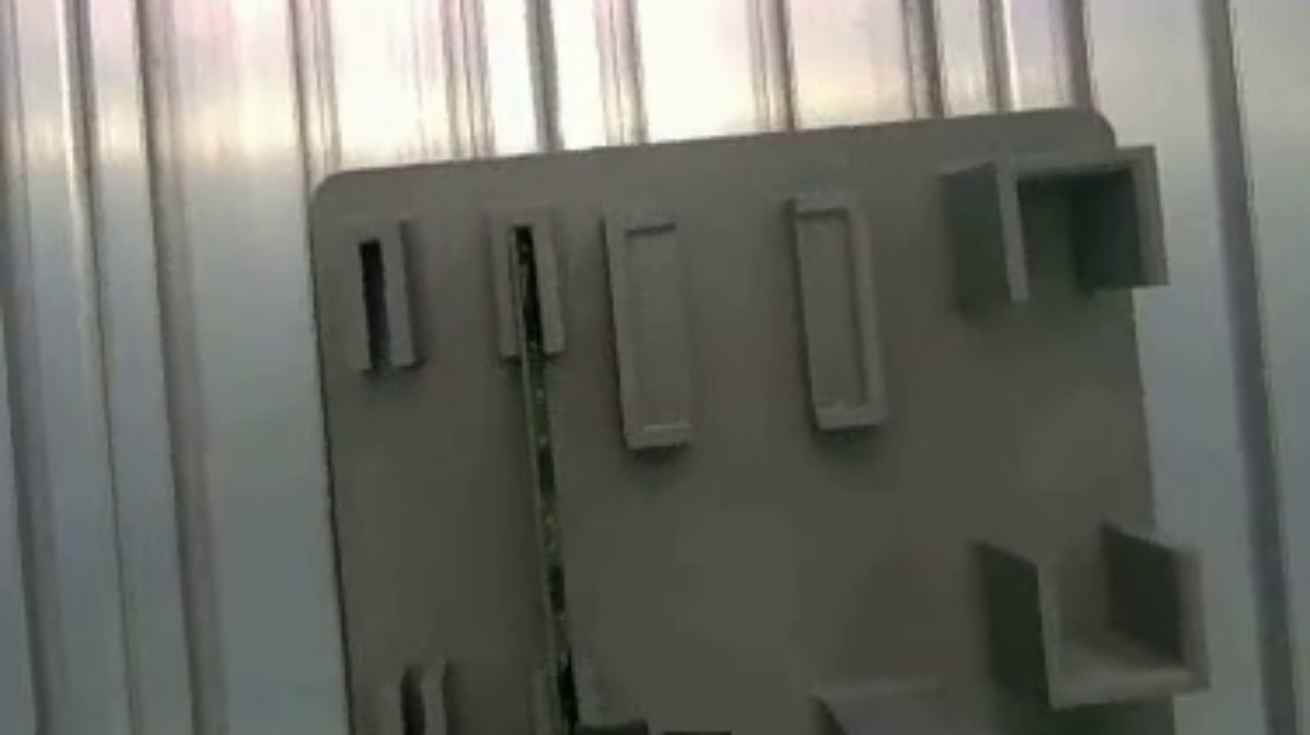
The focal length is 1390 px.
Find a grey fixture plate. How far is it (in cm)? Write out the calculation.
Location: (855, 465)
Edges: (339, 562), (1148, 493)
Apparent size = √((1148 - 339)² + (562 - 493)²) = 812 px
True size ≈ 20.6 cm
Distance = focal length · true size / apparent size = 1390 · 20.6 / 812 = 35.3 cm
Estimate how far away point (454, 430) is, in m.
0.35
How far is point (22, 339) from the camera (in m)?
0.35
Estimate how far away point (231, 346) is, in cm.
35.4
